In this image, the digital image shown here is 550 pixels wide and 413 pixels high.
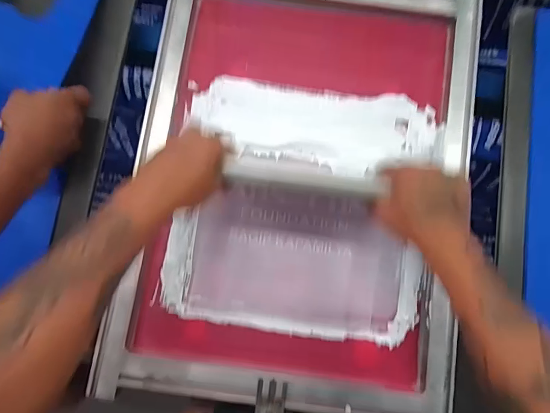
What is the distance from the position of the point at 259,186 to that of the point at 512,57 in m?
0.440

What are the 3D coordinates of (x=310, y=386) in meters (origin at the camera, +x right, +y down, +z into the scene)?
(0.049, 0.246, 0.521)

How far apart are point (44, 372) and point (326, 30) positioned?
0.572m

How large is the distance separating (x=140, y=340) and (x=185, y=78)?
39.4cm

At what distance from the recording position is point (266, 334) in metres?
0.547

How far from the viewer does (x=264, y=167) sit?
22.83 inches

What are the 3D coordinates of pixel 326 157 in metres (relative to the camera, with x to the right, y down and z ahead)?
(0.079, -0.074, 0.586)

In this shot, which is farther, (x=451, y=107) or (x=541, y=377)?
(x=451, y=107)

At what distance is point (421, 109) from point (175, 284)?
45.5 centimetres

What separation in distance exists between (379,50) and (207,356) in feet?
1.725

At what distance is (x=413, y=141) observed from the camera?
0.580 meters

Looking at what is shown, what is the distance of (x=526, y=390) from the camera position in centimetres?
29.2

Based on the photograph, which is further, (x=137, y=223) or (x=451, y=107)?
(x=451, y=107)

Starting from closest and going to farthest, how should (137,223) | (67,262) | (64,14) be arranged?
(67,262)
(137,223)
(64,14)

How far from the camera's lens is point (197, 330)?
546 mm

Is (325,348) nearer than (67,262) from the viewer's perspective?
No

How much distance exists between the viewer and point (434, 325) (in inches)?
20.77

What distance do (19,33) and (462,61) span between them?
786 millimetres

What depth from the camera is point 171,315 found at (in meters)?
0.551

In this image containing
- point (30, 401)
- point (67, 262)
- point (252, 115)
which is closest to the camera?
point (30, 401)

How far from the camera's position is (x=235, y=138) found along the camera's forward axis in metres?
0.600

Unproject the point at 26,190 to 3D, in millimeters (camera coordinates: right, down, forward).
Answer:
(-281, -18, 451)

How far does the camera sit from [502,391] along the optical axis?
0.307 metres
